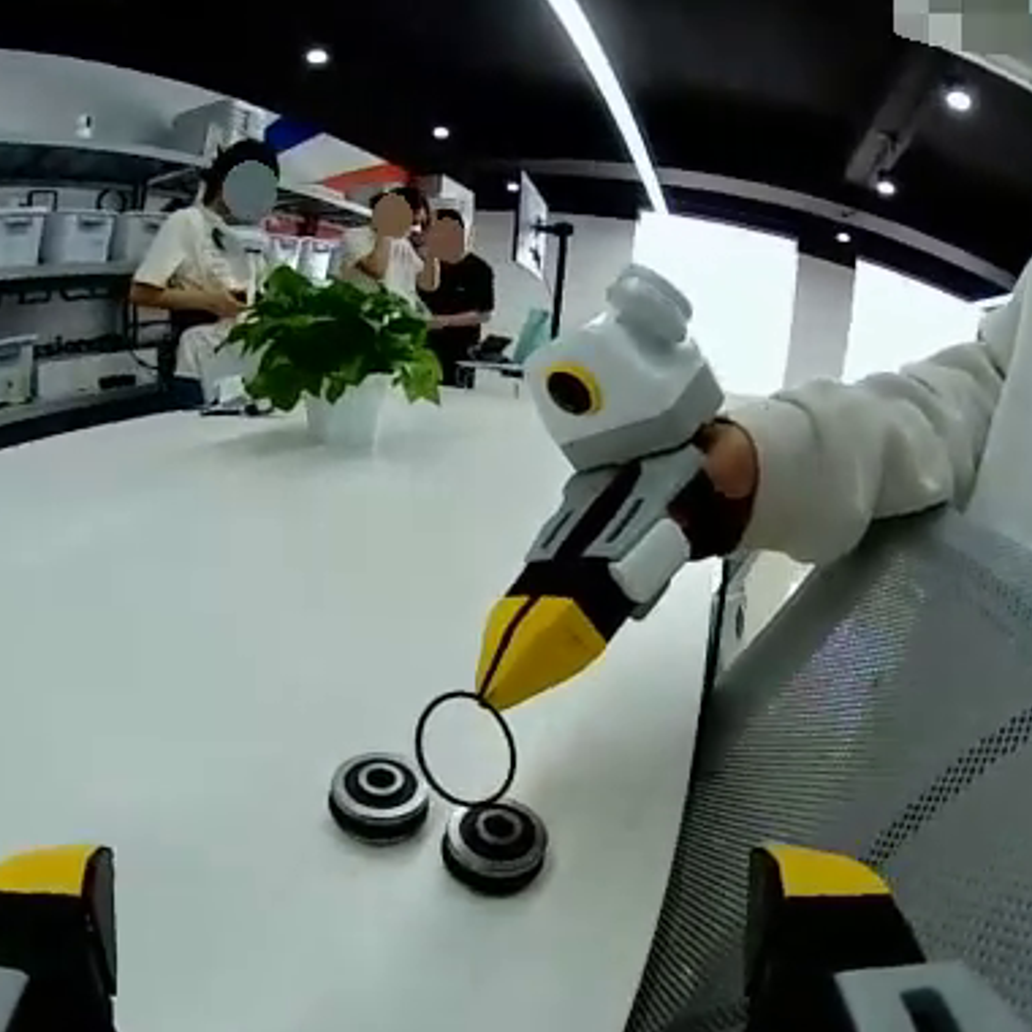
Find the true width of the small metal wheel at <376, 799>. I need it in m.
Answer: 0.042
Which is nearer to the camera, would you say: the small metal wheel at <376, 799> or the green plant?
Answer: small metal wheel
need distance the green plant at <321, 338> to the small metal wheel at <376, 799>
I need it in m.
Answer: 0.777
